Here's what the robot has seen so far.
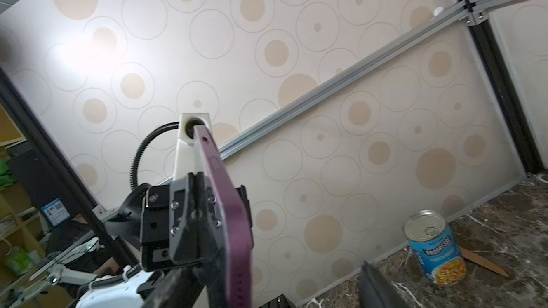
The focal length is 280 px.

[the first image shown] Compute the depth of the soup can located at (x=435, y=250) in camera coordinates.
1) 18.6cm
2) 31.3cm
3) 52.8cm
3) 52.8cm
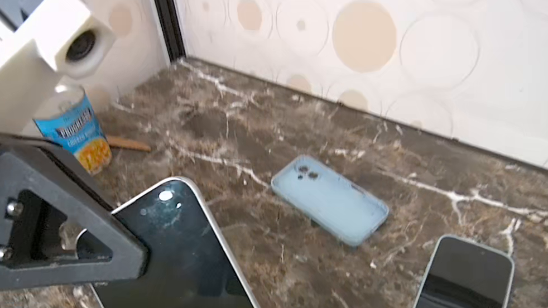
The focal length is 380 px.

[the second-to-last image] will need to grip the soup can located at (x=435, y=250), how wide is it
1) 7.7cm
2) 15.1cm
1) 7.7cm
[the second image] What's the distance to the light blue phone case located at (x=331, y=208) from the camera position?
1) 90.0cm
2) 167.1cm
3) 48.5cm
3) 48.5cm
